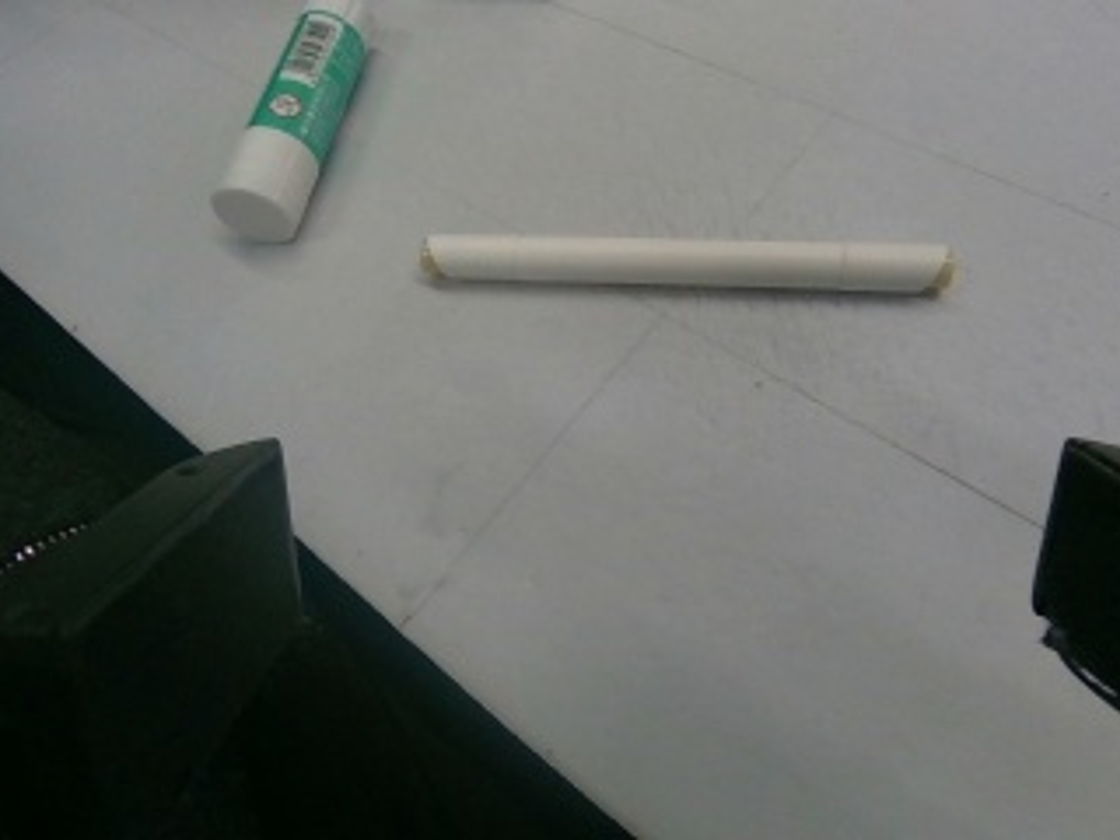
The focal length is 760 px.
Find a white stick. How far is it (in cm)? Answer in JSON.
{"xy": [859, 267], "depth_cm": 20.1}
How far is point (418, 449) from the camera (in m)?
0.206
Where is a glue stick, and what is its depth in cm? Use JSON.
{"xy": [264, 194], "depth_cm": 22.6}
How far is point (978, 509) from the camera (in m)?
0.178
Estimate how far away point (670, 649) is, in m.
0.174
